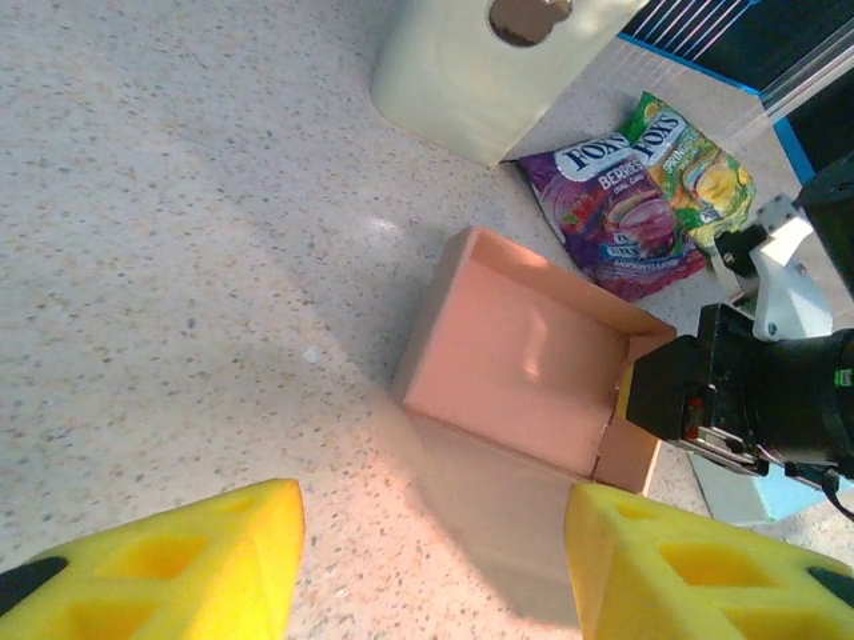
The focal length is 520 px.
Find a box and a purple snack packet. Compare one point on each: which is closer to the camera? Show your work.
Box: at (521, 350), depth ≈ 30.8 cm
Purple snack packet: at (606, 210), depth ≈ 41.2 cm
Compare the depths: 30.8 < 41.2
Answer: box
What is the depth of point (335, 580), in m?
0.25
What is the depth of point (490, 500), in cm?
29.8
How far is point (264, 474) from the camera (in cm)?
25.2
